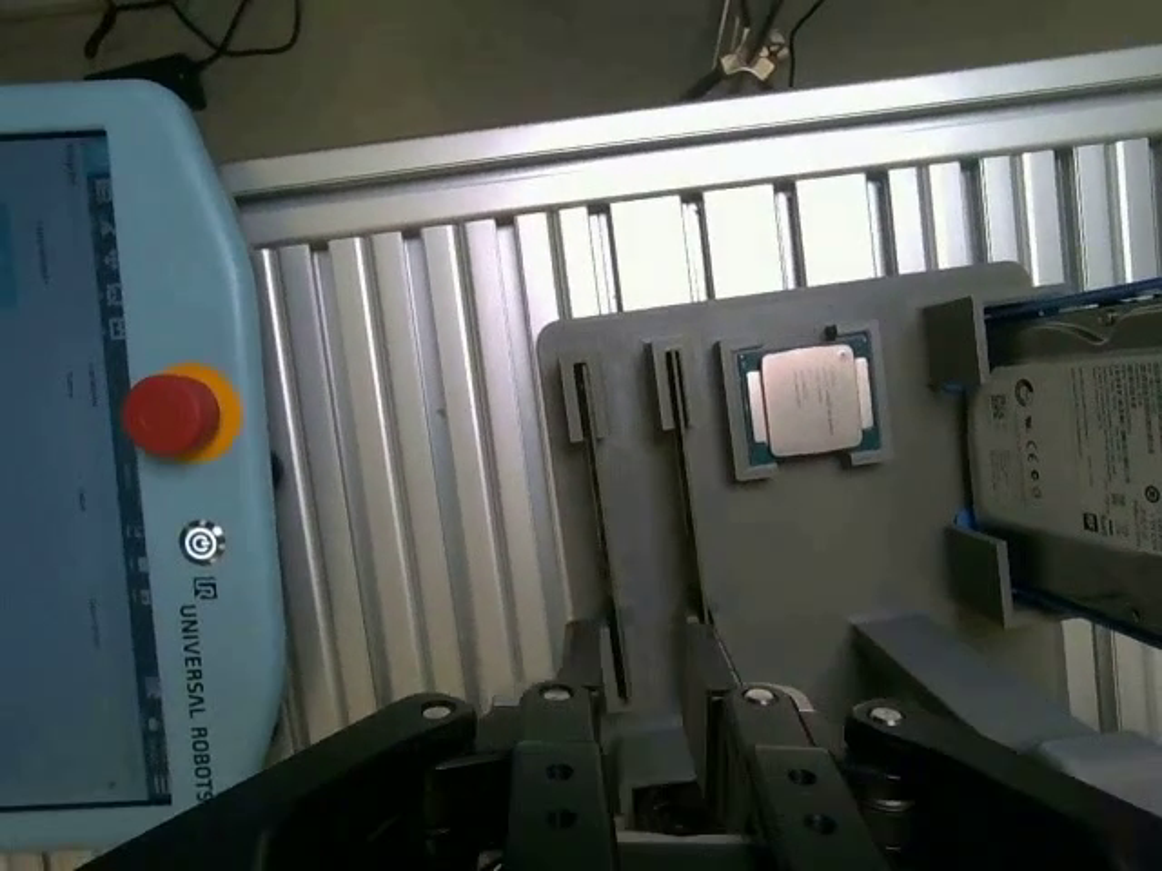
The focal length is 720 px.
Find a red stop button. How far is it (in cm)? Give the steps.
Position in the image: (171, 412)
Edges: (170, 374), (170, 458)
Apparent span = 458 - 374 = 84 px
True span ≈ 2.9 cm
Distance = focal length · true span / apparent span = 720 · 2.9 / 84 = 24.9 cm
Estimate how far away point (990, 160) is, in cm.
30.4
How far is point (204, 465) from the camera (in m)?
0.269
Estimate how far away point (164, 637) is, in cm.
27.5
